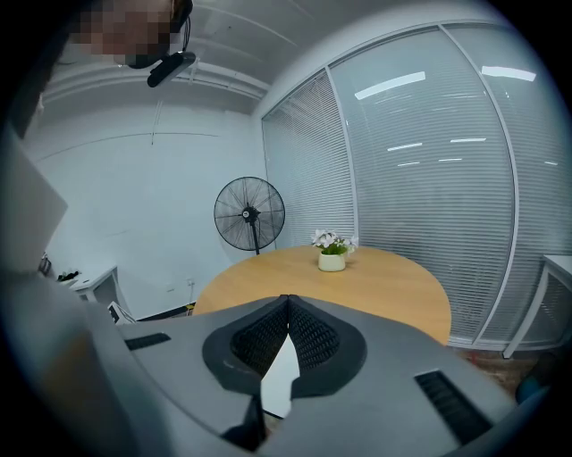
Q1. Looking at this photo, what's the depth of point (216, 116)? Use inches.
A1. Point (216, 116) sits about 54.5 in away.

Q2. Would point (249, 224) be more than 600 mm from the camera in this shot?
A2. Yes.

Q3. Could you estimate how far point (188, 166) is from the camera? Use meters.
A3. Maybe 1.256 m.

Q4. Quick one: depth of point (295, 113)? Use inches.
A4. Maybe 45.7 in.

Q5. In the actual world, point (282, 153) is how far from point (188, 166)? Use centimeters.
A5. I'd say 110.9 cm.

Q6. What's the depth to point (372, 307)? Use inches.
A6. Roughly 12.5 in.

